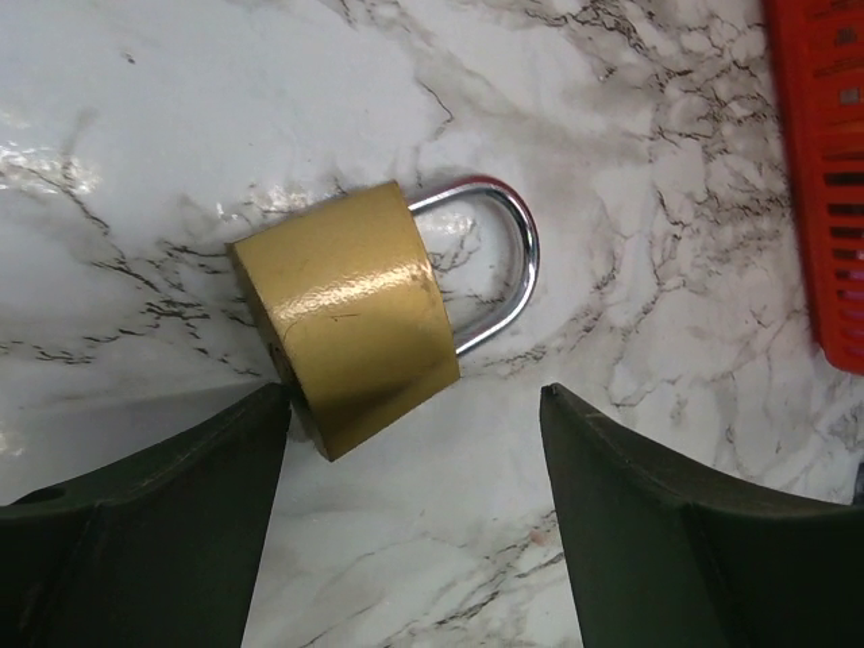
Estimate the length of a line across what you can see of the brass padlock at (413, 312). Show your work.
True span ~ 6.3 cm
Endpoints: (359, 192), (446, 386)
Span in pixels = sqrt((446 - 359)**2 + (386 - 192)**2) = 213 px
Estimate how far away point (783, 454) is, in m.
0.353
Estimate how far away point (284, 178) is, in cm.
14.6
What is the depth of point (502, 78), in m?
0.183
